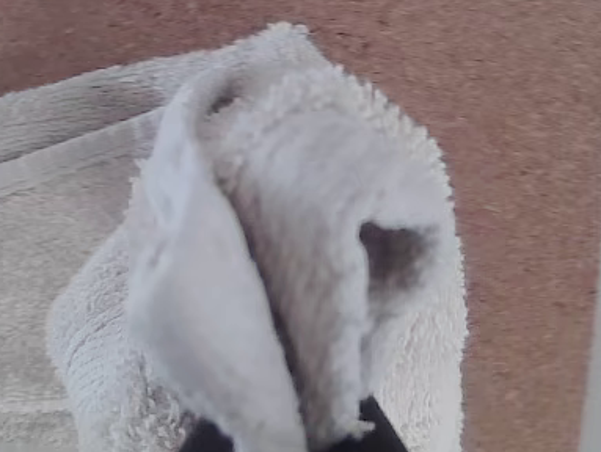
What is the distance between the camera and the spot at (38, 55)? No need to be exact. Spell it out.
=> Twenty-four centimetres
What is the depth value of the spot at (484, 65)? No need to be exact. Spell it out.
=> Twenty-one centimetres
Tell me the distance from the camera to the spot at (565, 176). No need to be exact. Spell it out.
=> Twenty-one centimetres
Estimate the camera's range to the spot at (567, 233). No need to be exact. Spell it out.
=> Twenty-one centimetres
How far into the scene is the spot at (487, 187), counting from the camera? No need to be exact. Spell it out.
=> Twenty-one centimetres
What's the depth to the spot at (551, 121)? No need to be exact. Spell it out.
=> Twenty-one centimetres
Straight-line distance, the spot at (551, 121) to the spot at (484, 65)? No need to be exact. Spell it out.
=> Two centimetres
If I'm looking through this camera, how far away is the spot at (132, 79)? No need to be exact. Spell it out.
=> Twenty-three centimetres
